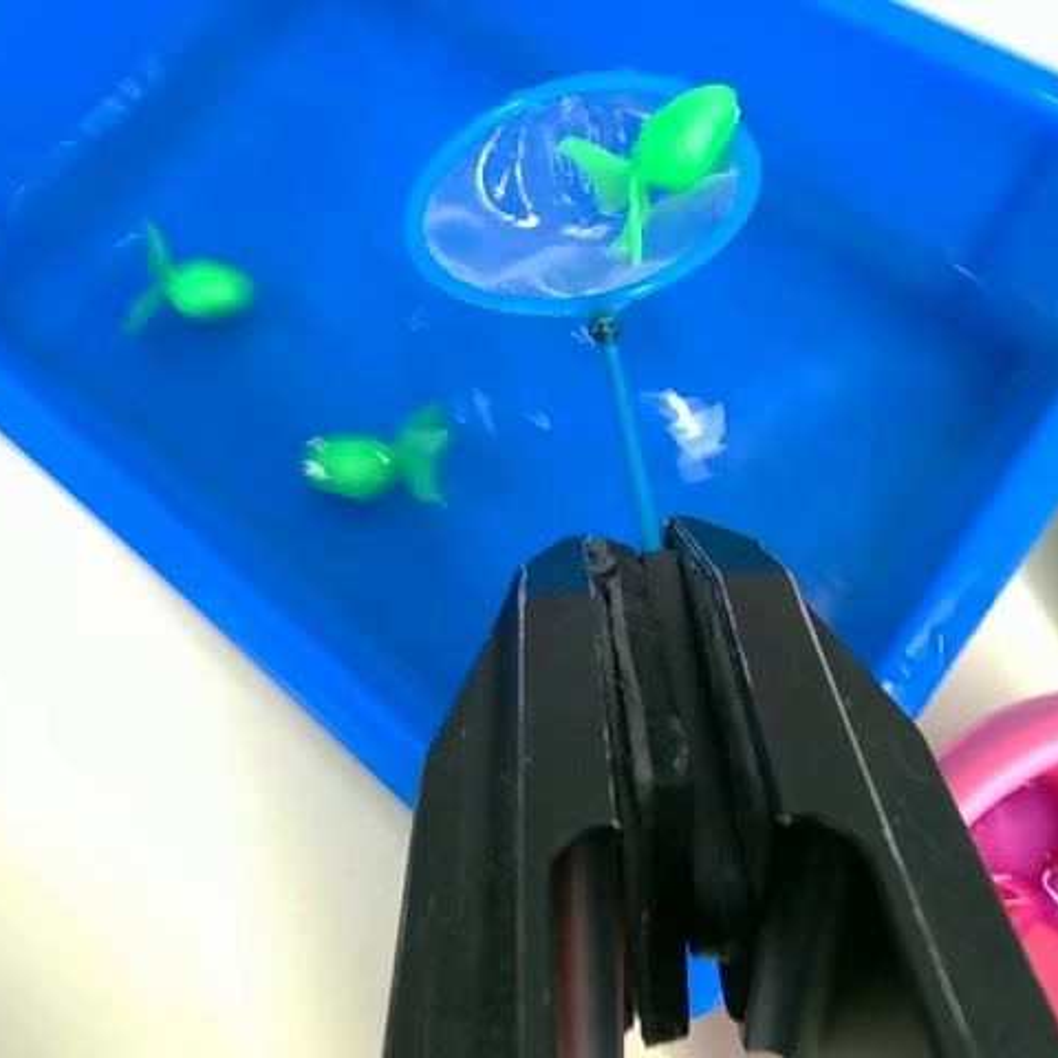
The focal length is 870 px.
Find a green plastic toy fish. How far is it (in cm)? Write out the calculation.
Pixel: (682, 144)
Edge pixels: (598, 203), (737, 121)
Span in pixels = sqrt((737 - 598)**2 + (203 - 121)**2) = 161 px
True span ~ 3.5 cm
Distance from the camera = focal length * true span / span in pixels = 870 * 3.5 / 161 = 18.9 cm
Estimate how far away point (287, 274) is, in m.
0.270
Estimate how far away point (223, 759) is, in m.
0.240
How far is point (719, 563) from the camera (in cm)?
7.6
